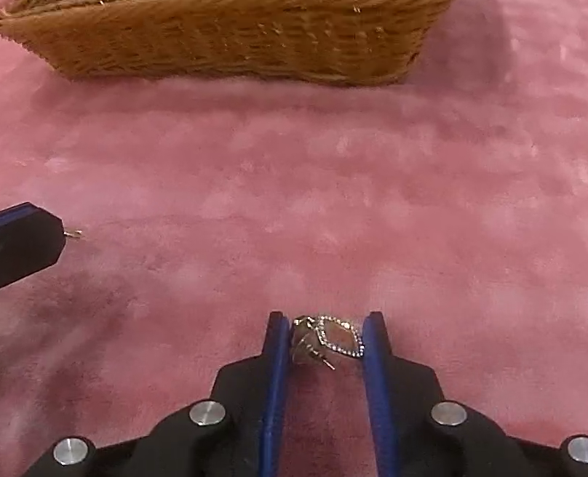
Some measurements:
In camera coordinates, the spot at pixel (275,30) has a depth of 18.4 centimeters.
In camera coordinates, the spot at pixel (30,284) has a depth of 15.5 centimeters.
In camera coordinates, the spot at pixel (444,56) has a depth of 21.9 centimeters.
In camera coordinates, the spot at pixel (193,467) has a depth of 6.7 centimeters.
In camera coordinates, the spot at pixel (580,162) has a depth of 15.9 centimeters.
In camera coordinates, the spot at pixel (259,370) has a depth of 9.5 centimeters.
